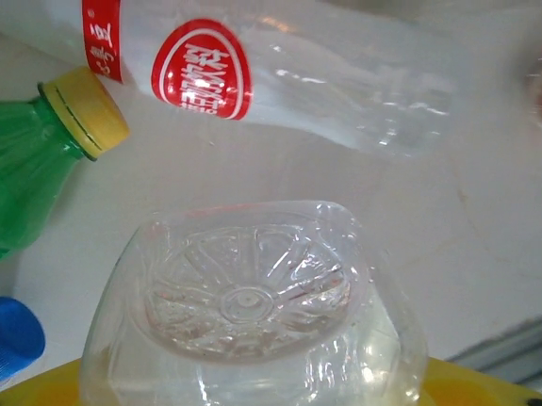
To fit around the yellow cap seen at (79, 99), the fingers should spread 18 millimeters.
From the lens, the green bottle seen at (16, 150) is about 124 millimeters away.
